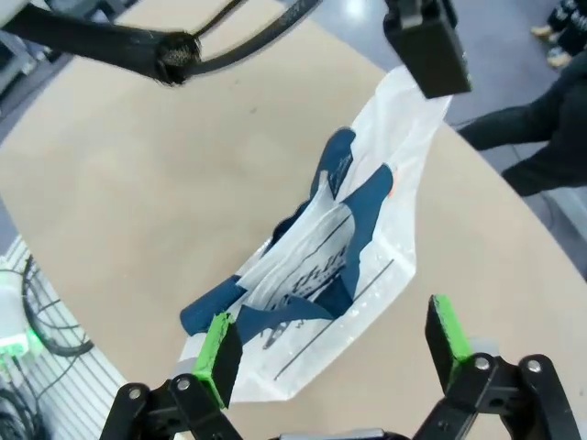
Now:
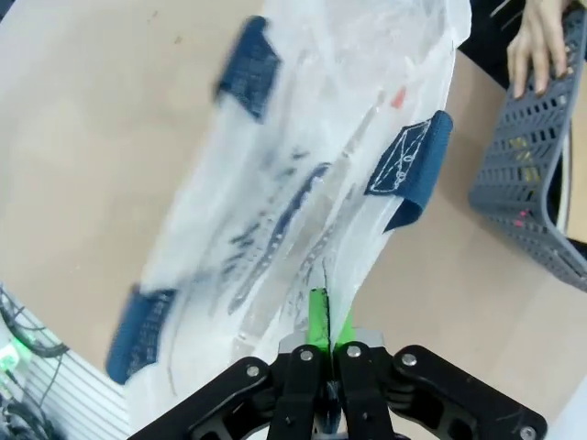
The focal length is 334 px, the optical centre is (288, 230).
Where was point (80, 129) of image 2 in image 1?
[155, 164]
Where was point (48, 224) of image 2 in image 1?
[107, 235]
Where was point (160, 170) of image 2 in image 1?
[221, 215]
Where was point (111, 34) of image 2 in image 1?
[195, 88]
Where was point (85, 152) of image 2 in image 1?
[157, 184]
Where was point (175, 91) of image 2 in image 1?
[245, 153]
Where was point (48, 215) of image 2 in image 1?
[109, 228]
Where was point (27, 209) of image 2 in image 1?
[88, 217]
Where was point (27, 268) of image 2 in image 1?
[75, 268]
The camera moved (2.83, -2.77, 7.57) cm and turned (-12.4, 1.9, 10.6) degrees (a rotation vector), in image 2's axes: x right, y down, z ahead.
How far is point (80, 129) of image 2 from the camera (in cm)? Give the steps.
Same point in image 1: (155, 164)
Lens distortion: too large to triangulate
Estimated depth ≈ 36.1 cm
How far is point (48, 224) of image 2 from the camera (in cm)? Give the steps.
Same point in image 1: (107, 235)
Lens distortion: too large to triangulate
Estimated depth ≈ 36.0 cm
